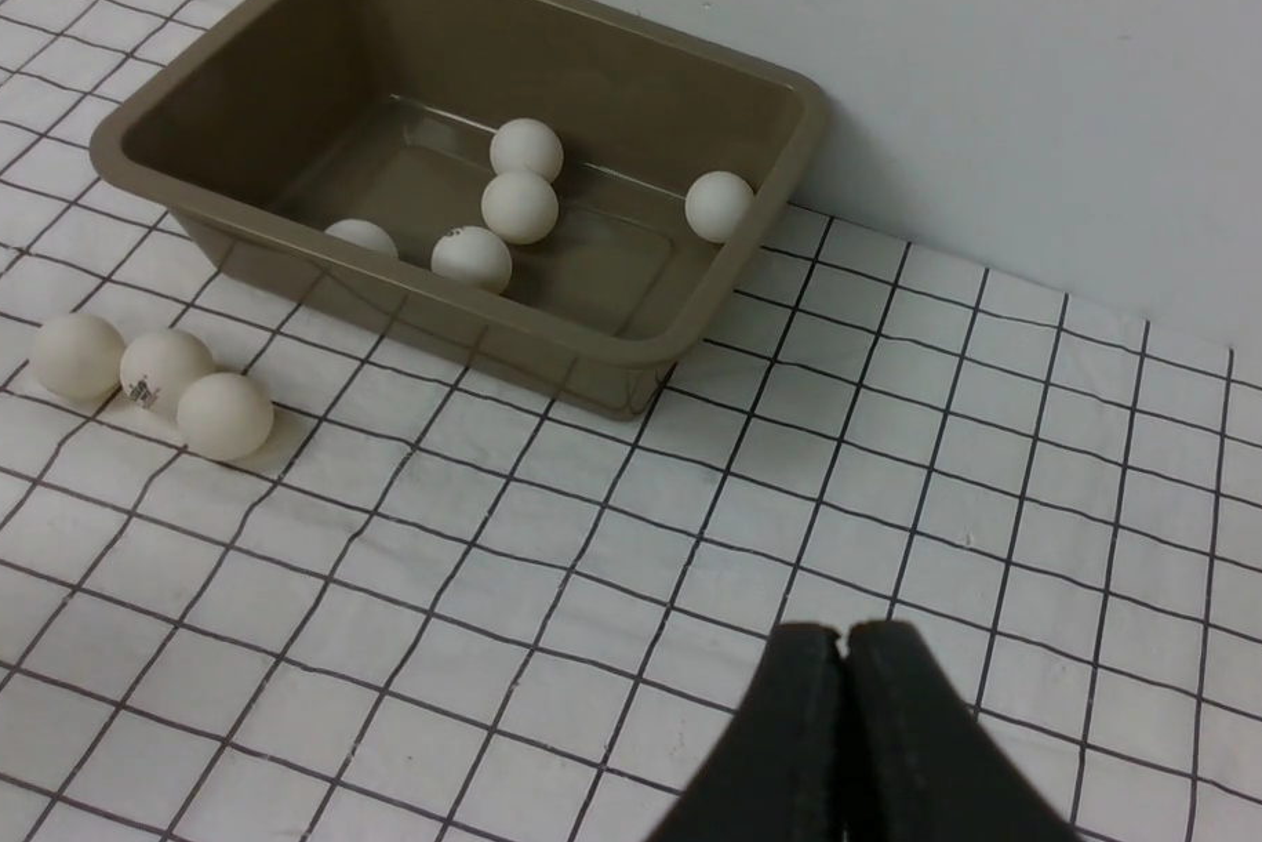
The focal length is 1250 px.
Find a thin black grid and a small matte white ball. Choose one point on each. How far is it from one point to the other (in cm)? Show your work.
Thin black grid: pixel (1139, 412), depth ~ 67.0 cm
Small matte white ball: pixel (520, 207), depth ~ 66.5 cm
Gap across the image ~ 34.8 cm
Depth gap = 67.0 - 66.5 = 0.5 cm
Total distance = sqrt(gap across the image**2 + depth gap**2) = sqrt(34.8**2 + 0.5**2) = 34.8 cm
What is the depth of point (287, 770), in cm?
50.0
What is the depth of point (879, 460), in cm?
63.0
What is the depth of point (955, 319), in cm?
69.8
